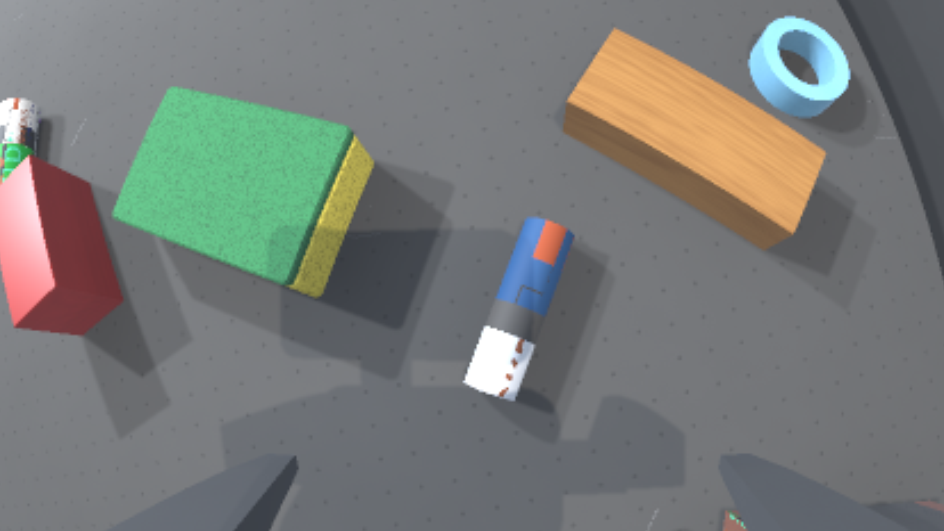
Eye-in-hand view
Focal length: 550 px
### Which is the shorter reach from the fingertips, the block at (694, 140) or the block at (53, 249)? Reply in plain English.
The block at (694, 140) is nearer.

### gap between jaw tips and the roll of tape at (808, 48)? Roughly is fine. Reply in plain English.
The fingertips are 10 inches from the roll of tape.

### Left or right of the gripper: the sponge at (247, 185)? Reply in plain English.
Left!

### How far ahead along the tool axis is the battery at (521, 308) from the TCP? Roughly is fine. Reply in plain English.
4 inches along the approach axis.

### How far should you strafe to line up with the battery at (10, 140)? Roughly is fine. Reply in plain English.
Around 12 inches left.

